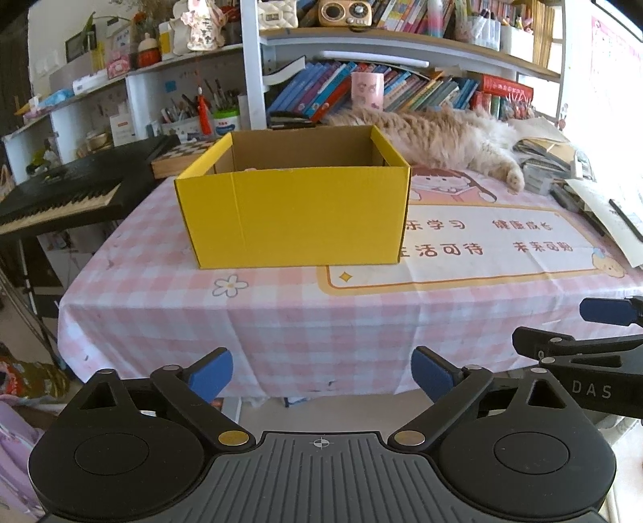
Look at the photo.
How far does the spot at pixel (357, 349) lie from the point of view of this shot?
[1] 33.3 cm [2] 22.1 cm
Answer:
1
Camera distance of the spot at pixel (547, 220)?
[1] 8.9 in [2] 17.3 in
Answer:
2
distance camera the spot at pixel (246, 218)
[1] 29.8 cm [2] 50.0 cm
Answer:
1
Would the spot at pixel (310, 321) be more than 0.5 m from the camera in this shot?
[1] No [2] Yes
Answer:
1
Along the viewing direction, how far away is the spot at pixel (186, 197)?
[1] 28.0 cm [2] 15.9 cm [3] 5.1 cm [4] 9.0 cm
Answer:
1
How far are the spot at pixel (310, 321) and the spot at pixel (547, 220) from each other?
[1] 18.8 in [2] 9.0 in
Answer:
1
